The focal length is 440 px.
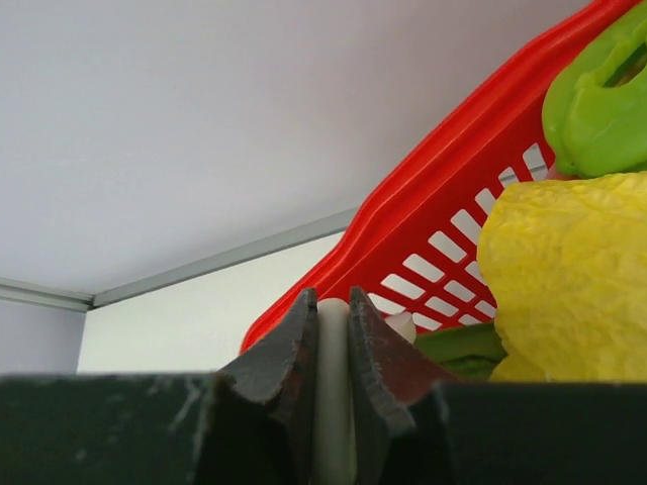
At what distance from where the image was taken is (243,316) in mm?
574

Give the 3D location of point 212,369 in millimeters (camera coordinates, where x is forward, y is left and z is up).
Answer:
(575, 145, -166)

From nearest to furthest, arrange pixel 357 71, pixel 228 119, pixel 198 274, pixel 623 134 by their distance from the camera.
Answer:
1. pixel 623 134
2. pixel 357 71
3. pixel 228 119
4. pixel 198 274

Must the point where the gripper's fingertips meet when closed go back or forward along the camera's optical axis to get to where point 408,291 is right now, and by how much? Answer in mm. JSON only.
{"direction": "forward", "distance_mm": 114}

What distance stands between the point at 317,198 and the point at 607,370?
0.42m

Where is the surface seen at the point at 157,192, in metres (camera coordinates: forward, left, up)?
(0.495, 0.186, 0.056)

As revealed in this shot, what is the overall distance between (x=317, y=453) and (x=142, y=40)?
0.32 meters

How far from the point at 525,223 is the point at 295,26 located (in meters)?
0.23

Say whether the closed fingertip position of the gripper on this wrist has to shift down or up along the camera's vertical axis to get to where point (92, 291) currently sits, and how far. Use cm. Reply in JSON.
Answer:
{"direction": "down", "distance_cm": 6.8}

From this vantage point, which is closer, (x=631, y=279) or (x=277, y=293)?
(x=631, y=279)

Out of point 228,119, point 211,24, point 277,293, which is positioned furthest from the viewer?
point 277,293

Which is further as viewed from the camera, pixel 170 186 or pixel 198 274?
pixel 198 274

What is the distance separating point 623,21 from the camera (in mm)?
164

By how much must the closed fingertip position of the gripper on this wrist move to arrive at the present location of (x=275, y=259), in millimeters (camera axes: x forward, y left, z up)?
(425, 66, -3)

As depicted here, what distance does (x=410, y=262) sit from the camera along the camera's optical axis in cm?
24.7

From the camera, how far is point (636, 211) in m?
0.14

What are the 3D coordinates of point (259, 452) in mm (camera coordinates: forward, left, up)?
(51, 8, -25)

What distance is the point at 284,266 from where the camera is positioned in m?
0.56

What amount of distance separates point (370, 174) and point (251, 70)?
18.2cm

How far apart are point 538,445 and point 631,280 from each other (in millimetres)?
118

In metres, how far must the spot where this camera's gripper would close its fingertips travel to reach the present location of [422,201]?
0.08

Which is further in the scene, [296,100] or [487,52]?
[296,100]

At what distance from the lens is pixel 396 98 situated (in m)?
0.37

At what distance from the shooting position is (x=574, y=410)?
0.102 ft

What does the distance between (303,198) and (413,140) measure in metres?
0.15

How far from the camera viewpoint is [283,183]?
0.49 m

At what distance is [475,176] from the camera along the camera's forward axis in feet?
0.66
